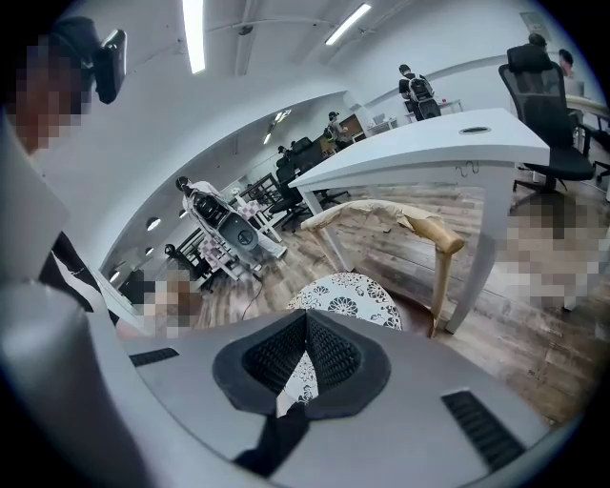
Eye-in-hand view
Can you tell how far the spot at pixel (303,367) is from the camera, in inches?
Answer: 12.8 in
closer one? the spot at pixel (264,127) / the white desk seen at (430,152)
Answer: the white desk seen at (430,152)
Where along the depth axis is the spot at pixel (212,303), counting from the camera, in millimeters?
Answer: 1919 mm
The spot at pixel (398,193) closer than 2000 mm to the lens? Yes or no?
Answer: yes
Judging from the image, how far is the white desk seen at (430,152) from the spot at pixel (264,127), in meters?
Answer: 6.758 m
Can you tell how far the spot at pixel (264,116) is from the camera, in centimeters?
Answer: 257.0 cm
